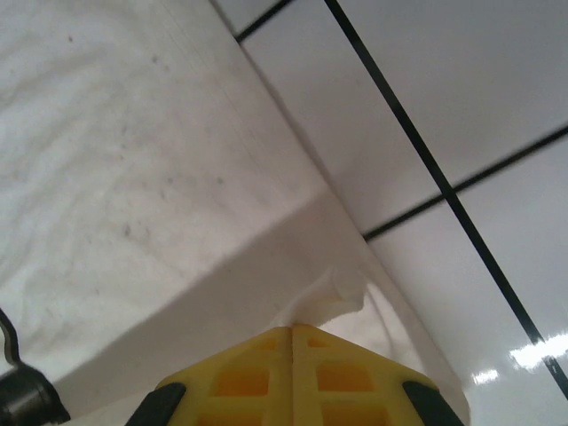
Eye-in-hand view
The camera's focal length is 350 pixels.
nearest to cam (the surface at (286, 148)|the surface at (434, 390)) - the surface at (434, 390)
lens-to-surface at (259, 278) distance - 16 cm
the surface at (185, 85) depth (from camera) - 16 cm
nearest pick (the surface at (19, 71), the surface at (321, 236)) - the surface at (321, 236)
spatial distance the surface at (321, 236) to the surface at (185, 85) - 9 cm
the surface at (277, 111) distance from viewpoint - 15 cm
